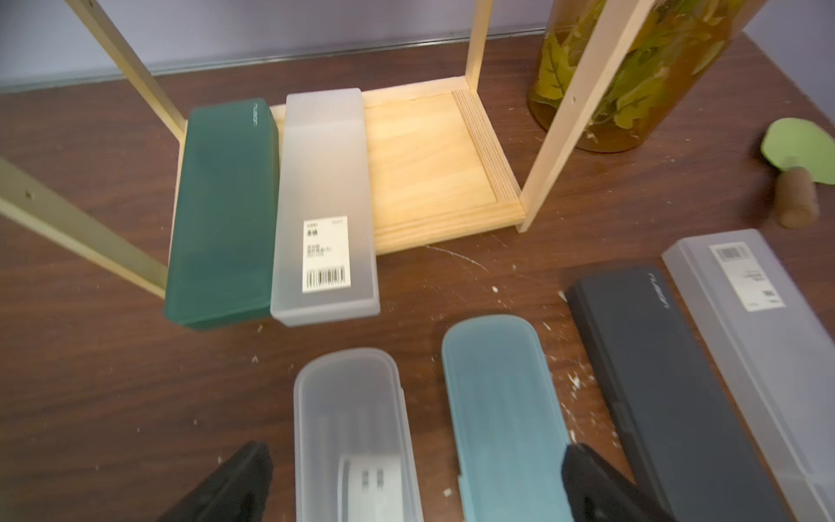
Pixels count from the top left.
Poking the dark green pencil case @ (222, 212) so it moves toward the image's vertical centre line: left or right side?
left
Panning which way, left or right, would bring the dark green pencil case @ (222, 212) through the centre of the view before it exits?
left
